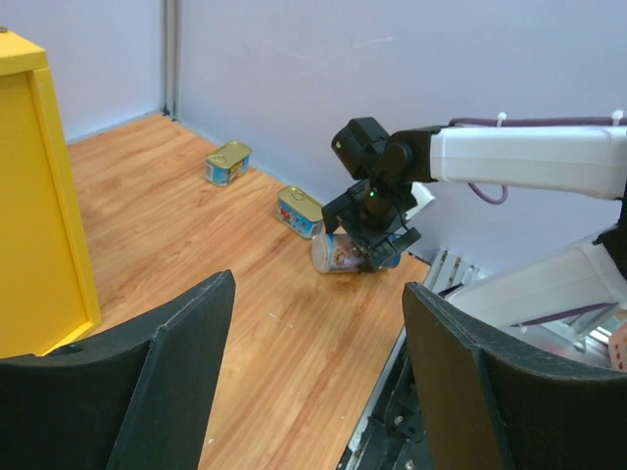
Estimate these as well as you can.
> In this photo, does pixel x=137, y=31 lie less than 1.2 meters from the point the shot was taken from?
Yes
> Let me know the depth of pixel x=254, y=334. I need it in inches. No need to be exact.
21 inches
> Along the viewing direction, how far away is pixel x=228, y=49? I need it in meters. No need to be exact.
0.79 meters
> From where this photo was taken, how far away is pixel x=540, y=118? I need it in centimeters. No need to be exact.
55 centimeters
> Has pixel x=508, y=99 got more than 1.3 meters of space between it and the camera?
No
